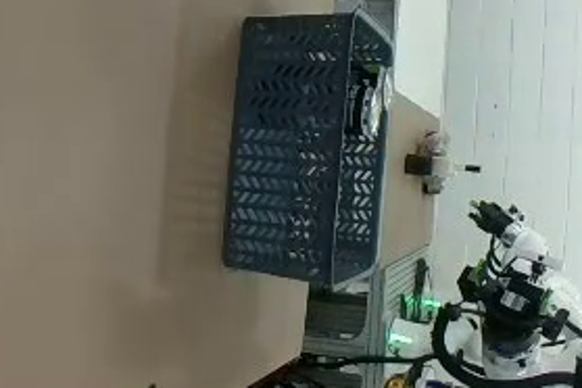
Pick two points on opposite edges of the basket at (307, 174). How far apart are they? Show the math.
Real span ≈ 27.4 cm
Edge pixels: (298, 278), (318, 18)
Span in pixels = √((318 - 298)² + (278 - 18)²) = 261 px
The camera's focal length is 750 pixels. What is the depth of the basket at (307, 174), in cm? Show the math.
Distance from the camera = focal length × real span / span in pixels = 750 × 27.4 / 261 = 78.7 cm
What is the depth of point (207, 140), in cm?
75.0
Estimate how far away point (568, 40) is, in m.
4.460
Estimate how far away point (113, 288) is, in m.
0.597
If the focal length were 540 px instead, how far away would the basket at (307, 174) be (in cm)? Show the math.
Distance from the camera = focal length × real span / span in pixels = 540 × 27.4 / 261 = 56.7 cm
